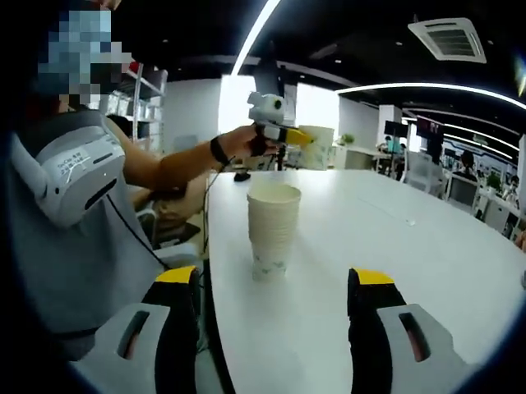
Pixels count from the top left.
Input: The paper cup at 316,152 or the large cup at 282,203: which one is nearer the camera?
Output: large cup
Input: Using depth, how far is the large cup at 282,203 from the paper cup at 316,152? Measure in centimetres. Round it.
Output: 14
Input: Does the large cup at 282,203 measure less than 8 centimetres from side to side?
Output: Yes
